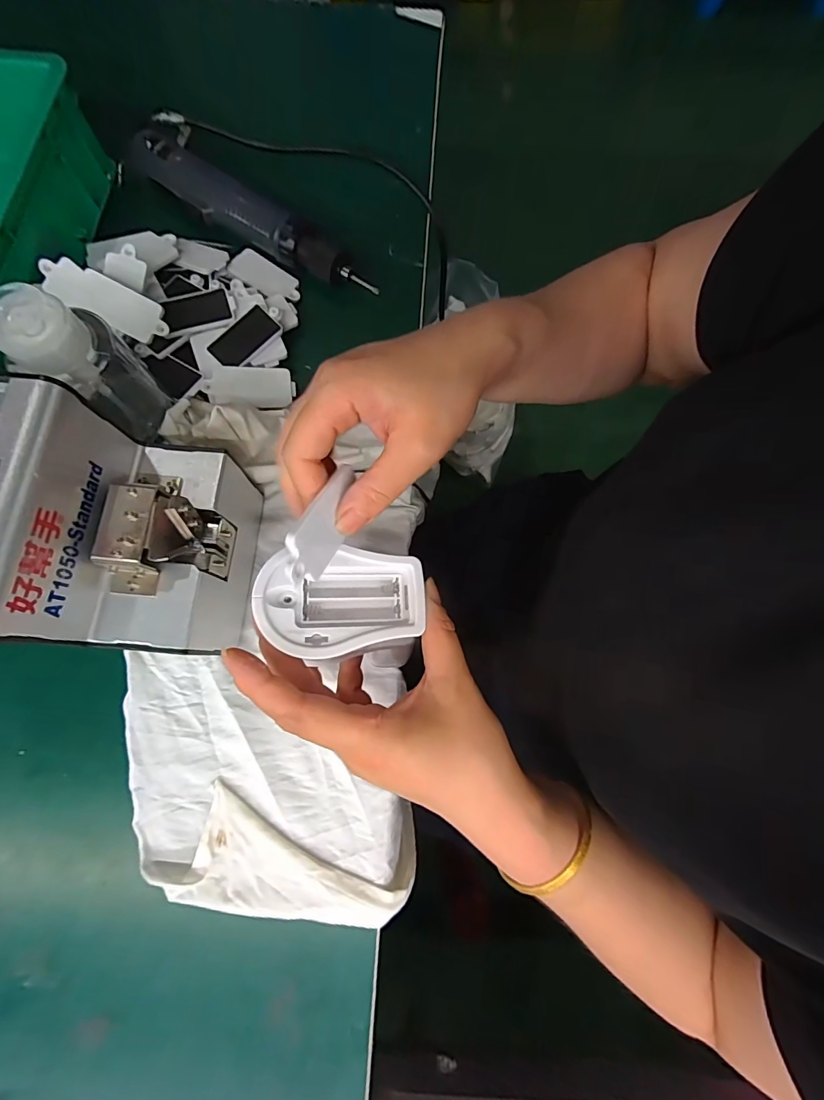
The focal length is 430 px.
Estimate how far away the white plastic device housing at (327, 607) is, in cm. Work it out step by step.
Edges: (251, 605), (425, 605)
Actual size across the view: about 9.5 cm
Apparent size = 425 - 251 = 174 px
Depth = focal length * actual size / apparent size = 430 * 9.5 / 174 = 23.5 cm
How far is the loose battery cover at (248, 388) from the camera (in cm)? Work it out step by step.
Edges: (201, 387), (295, 388)
Actual size across the view: about 7.7 cm
Apparent size = sqrt((295 - 201)^2 + (388 - 387)^2) = 94 px
Depth = focal length * actual size / apparent size = 430 * 7.7 / 94 = 35.2 cm
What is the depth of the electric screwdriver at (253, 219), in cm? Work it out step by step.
Edges: (136, 132), (375, 294)
Actual size across the view: about 25.6 cm
Apparent size = sqrt((375 - 136)^2 + (294 - 132)^2) = 289 px
Depth = focal length * actual size / apparent size = 430 * 25.6 / 289 = 38.1 cm
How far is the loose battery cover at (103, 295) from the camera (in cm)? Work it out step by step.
Edges: (38, 266), (167, 332)
Actual size across the view: about 11.1 cm
Apparent size = sqrt((167 - 38)^2 + (332 - 266)^2) = 145 px
Depth = focal length * actual size / apparent size = 430 * 11.1 / 145 = 32.9 cm
